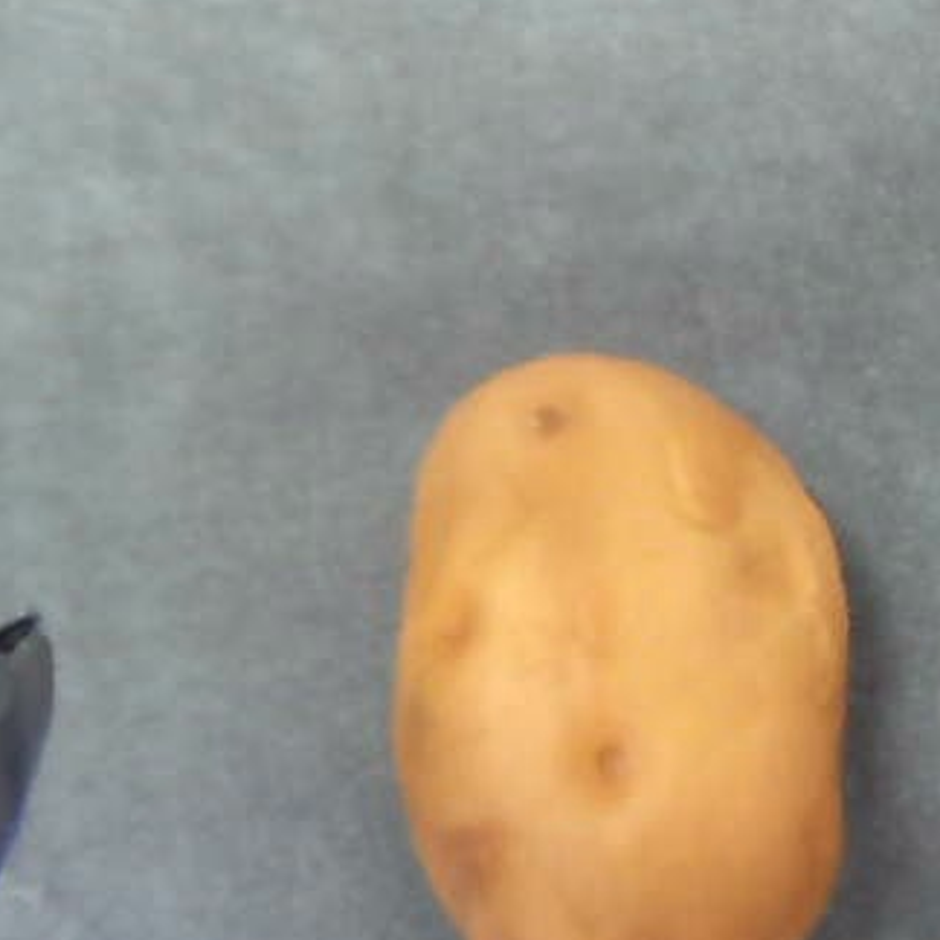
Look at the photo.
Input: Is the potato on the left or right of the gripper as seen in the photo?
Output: right
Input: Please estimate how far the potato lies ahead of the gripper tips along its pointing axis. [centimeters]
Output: about 1.5 centimeters
